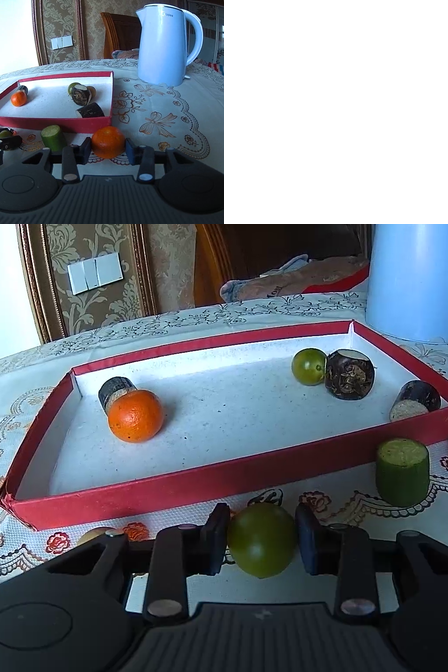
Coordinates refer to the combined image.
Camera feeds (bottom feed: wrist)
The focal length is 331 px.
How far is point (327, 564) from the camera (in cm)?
9.9
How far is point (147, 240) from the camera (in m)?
0.930
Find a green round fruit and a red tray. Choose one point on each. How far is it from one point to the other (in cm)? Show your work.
Green round fruit: pixel (261, 539), depth ≈ 13.0 cm
Red tray: pixel (178, 487), depth ≈ 17.4 cm
Offset across the image ≈ 4.7 cm
Depth offset = 17.4 - 13.0 = 4.4 cm
Straight-line distance = sqrt(offset across the image^2 + depth offset^2) = sqrt(4.7^2 + 4.4^2) = 6.4 cm
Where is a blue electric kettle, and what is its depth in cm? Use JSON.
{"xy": [419, 258], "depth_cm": 35.0}
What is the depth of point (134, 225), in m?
0.830
